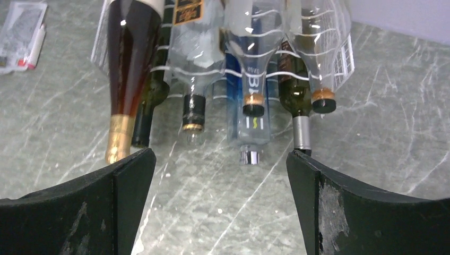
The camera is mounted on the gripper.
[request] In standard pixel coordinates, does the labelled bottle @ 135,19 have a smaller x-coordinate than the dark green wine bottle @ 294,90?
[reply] yes
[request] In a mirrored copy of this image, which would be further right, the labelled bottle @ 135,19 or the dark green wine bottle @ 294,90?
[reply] the labelled bottle
